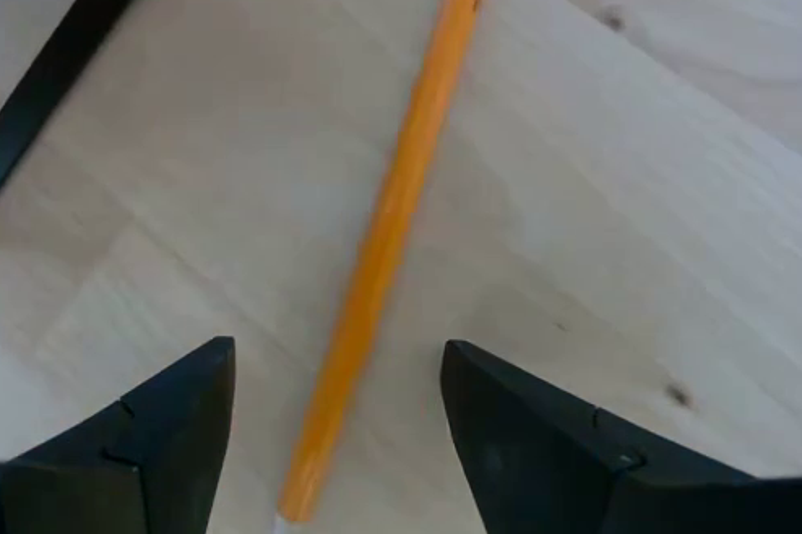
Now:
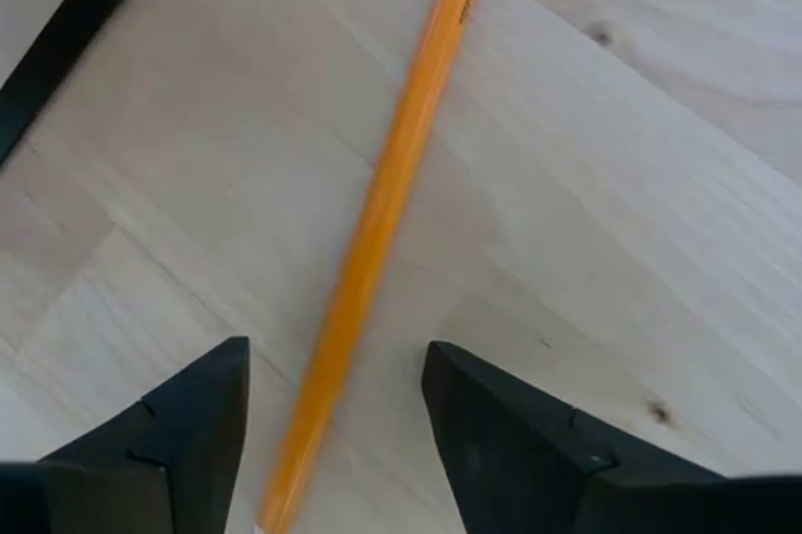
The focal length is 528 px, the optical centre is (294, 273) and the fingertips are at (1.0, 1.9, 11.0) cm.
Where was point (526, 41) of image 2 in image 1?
[539, 27]
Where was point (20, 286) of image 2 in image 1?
[39, 280]
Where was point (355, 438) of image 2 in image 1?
[375, 424]
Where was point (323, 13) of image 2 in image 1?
[336, 8]
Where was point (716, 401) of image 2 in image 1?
[735, 385]
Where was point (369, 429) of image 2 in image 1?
[388, 416]
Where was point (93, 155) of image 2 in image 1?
[106, 149]
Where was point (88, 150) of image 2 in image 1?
[102, 145]
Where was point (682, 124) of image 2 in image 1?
[695, 106]
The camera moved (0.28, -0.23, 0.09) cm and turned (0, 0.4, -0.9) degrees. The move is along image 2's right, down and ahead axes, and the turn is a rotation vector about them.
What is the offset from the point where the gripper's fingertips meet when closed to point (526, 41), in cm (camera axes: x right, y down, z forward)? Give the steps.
In image 1: (539, 27)
Lens distortion: small, but the parallax is too slight for a reliable depth
Estimated depth ≈ 10.4 cm
Right of the camera = (x - centre x) * depth / focal length = (526 - 294) * 10.4 / 528 = 4.6 cm
Down from the camera = (y - centre y) * depth / focal length = (41 - 273) * 10.4 / 528 = -4.6 cm
From the fingertips = (right, down, depth) - fingertips = (4.6, -4.6, 10.4) - (1.0, 1.9, 11.0) = (3.6, -6.5, -0.6) cm
Between the fingers? no
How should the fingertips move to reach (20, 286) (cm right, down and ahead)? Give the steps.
In image 1: (39, 280)
Lens distortion: small
Corrected for the turn = (39, 280) rotated by (0, -0.4, 0.9) degrees = (34, 276)
Disparity in x = 34 - 20 = 14 px
Pixels from centre = 34 - 294 = -260 px
Depth = (focal length * move right - pixels from centre * move ahead) / disparity = (528 * 0.28 - (-260) * 0.09) / 14 = (147.84 - (-23.4)) / 14 = 171.24 / 14 = 12.2 cm
Right of the camera = (x - centre x) * depth / focal length = (20 - 294) * 12.2 / 528 = -6.3 cm
Down from the camera = (y - centre y) * depth / focal length = (286 - 273) * 12.2 / 528 = 0.3 cm
From the fingertips = (right, down, depth) - fingertips = (-6.3, 0.3, 12.2) - (1.0, 1.9, 11.0) = (-7.3, -1.6, 1.2) cm
Between the fingers? no
